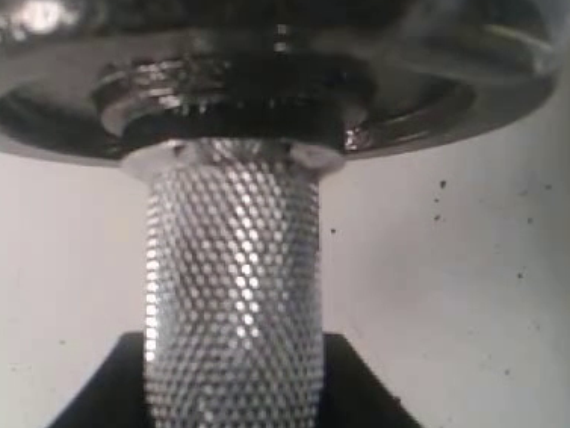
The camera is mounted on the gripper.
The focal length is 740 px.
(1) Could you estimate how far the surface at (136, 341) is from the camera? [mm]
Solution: Roughly 96 millimetres.
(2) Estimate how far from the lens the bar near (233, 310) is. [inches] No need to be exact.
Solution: Around 3 inches.
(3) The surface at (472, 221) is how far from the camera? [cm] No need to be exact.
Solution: Approximately 17 centimetres.
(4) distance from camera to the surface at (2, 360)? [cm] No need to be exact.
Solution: Looks like 16 centimetres.
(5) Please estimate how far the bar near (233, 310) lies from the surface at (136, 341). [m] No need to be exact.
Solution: Looks like 0.02 metres.
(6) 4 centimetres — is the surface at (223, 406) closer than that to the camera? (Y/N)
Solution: N
